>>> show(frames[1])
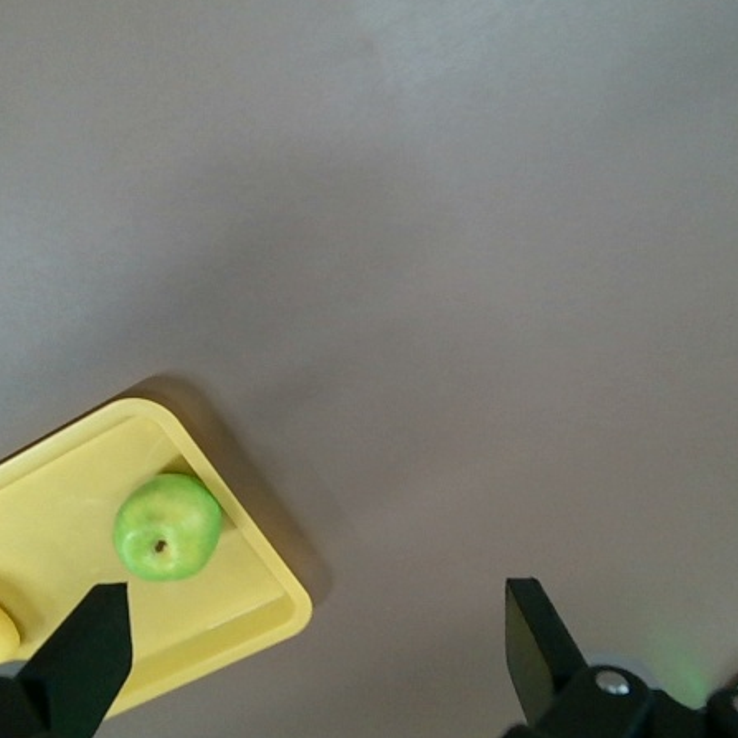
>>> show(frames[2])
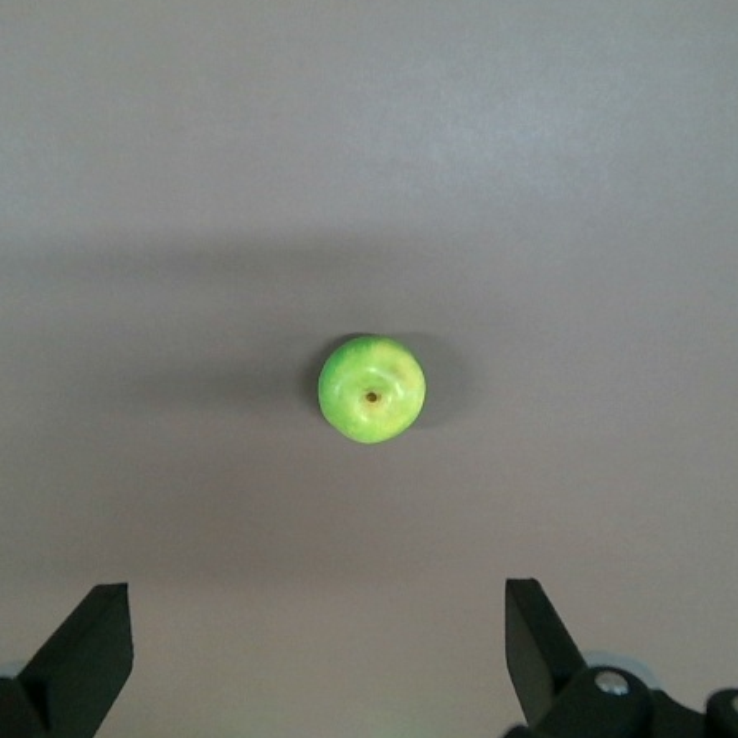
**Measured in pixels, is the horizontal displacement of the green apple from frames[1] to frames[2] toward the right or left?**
Right

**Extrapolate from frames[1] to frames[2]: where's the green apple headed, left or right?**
Right

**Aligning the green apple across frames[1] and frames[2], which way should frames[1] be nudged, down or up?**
Up

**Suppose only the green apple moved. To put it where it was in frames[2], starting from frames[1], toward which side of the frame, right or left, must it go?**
Right

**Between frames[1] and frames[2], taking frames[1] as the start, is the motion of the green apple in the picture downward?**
No

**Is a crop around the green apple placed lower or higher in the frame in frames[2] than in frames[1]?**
Higher

